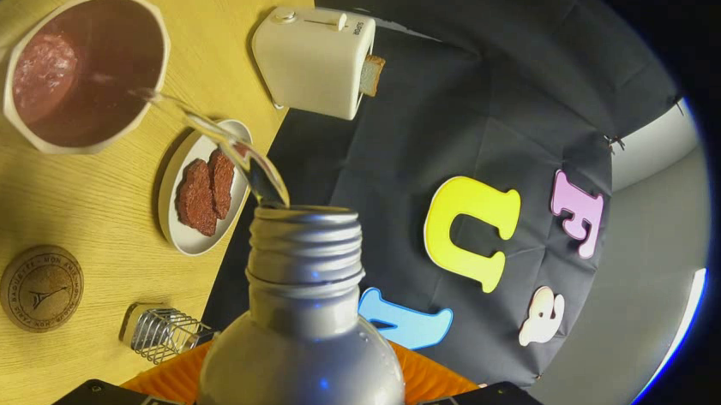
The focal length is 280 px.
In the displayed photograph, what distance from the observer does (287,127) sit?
0.691 m

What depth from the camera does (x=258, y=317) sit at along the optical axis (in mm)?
71

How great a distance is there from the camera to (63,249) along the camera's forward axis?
0.420 ft

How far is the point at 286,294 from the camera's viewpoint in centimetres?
6.8

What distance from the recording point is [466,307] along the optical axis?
2.303 ft

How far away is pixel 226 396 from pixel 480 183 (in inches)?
32.37

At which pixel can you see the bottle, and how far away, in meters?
(302, 372), 0.061 meters

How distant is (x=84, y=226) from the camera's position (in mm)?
154

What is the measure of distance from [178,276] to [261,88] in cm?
38.4

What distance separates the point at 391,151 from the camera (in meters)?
0.732

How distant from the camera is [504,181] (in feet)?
2.593

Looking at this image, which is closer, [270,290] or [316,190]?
[270,290]

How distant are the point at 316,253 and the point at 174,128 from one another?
0.290m

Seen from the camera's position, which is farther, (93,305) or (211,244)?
(211,244)

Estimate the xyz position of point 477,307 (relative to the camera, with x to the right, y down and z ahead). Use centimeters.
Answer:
(35.0, 32.9, 70.8)

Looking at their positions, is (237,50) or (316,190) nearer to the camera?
(237,50)

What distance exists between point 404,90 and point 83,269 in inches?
33.90

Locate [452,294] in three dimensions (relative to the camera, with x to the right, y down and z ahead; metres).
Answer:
(0.259, 0.273, 0.700)
